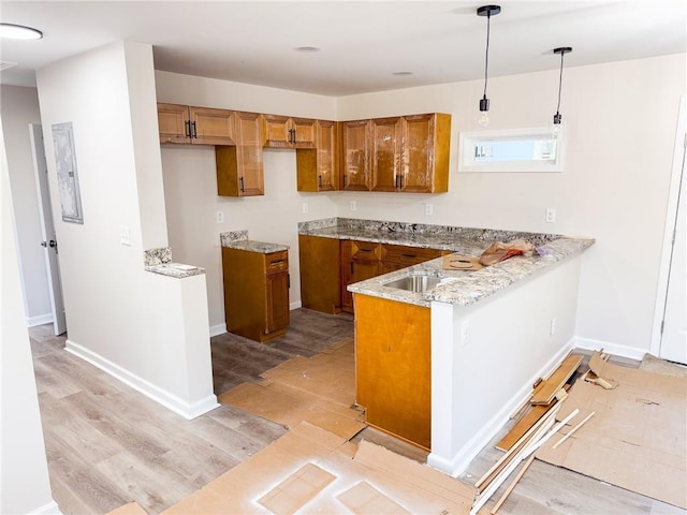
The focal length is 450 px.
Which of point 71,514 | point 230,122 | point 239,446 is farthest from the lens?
point 230,122

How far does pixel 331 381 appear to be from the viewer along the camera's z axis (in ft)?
11.2

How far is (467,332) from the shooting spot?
232 cm

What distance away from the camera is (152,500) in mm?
2205

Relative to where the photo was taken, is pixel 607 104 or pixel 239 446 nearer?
pixel 239 446

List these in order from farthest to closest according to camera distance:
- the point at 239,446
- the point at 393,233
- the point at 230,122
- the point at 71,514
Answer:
the point at 393,233
the point at 230,122
the point at 239,446
the point at 71,514

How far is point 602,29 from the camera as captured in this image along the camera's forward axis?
8.73ft

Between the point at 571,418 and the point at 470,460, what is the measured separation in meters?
0.82

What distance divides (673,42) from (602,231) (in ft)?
4.81

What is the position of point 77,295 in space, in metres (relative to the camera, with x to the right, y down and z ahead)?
(-2.27, 0.33, 3.81)

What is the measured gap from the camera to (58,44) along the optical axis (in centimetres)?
286

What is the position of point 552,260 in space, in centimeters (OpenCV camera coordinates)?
(142, 2, 304)

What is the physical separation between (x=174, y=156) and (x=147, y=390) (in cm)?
199

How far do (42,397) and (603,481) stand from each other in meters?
3.65

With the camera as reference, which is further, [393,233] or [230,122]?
[393,233]

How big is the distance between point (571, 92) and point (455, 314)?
2.68 meters

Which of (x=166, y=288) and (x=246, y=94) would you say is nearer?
(x=166, y=288)

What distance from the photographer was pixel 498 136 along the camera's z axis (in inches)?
166

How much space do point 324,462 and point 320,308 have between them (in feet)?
9.53

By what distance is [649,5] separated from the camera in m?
2.26

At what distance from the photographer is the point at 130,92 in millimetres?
2840

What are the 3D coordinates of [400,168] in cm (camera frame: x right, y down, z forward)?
(60, -92, 462)

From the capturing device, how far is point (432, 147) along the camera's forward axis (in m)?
4.38
